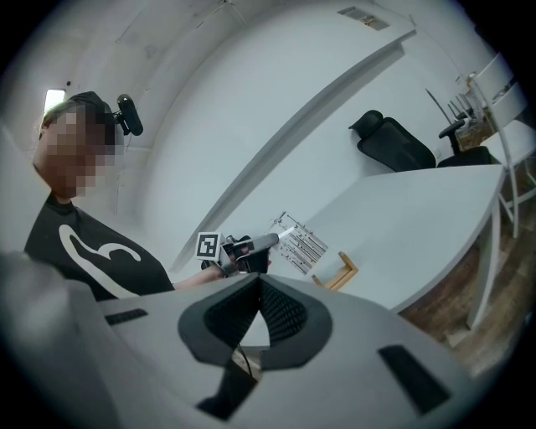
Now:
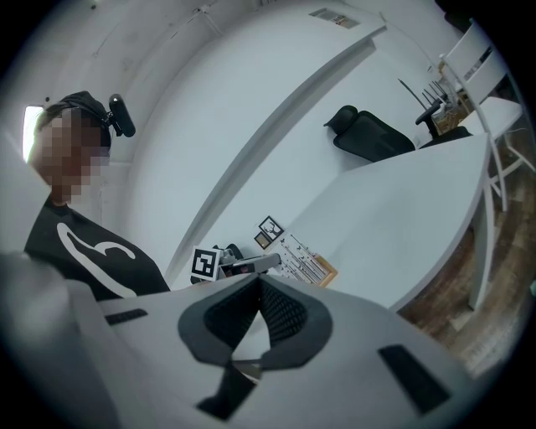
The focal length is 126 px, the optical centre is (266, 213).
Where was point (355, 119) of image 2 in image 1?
[380, 125]
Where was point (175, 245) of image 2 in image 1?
[190, 231]
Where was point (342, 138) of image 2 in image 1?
[366, 143]
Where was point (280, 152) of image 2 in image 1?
[303, 150]
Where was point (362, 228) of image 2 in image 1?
[379, 234]
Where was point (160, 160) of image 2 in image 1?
[182, 148]
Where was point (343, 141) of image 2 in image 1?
[367, 145]
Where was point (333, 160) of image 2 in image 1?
[355, 163]
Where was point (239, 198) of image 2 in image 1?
[258, 192]
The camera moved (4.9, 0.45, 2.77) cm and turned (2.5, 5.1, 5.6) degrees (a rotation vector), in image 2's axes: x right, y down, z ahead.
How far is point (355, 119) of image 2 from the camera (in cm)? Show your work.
Same point in image 1: (380, 125)
Lens distortion: too large to triangulate
Depth by eye ≈ 69.8 cm
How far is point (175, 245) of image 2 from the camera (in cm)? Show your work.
Same point in image 1: (190, 231)
Lens distortion: too large to triangulate
Depth by eye ≈ 124.7 cm
